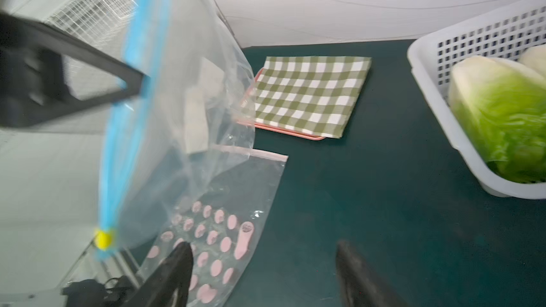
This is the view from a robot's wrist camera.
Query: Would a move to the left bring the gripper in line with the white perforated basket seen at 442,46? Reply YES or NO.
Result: NO
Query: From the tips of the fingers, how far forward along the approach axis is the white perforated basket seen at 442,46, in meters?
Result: 0.315 meters
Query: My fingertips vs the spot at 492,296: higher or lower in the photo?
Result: higher
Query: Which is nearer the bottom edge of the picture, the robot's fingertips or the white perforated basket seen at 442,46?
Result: the robot's fingertips
